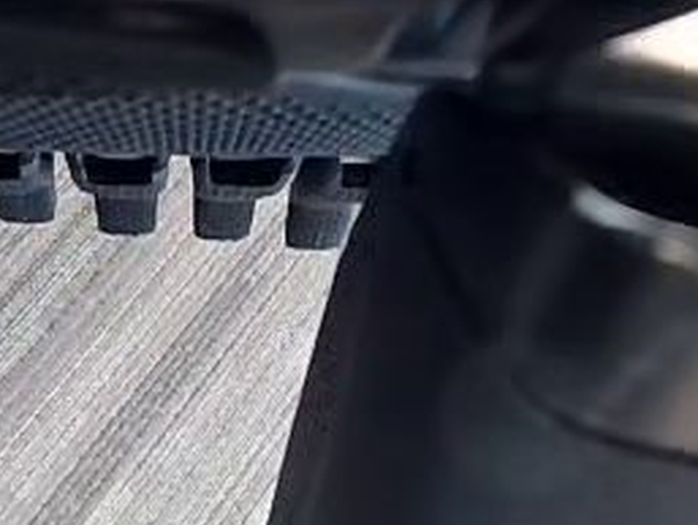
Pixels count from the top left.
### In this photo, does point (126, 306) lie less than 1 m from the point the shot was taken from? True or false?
true

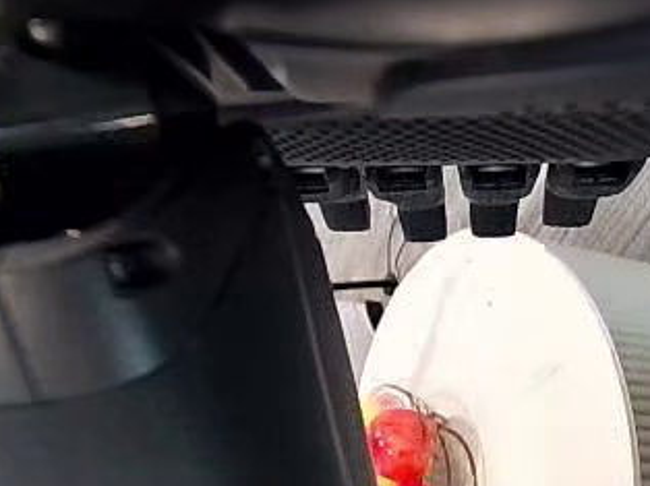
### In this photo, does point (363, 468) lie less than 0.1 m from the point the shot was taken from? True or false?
true

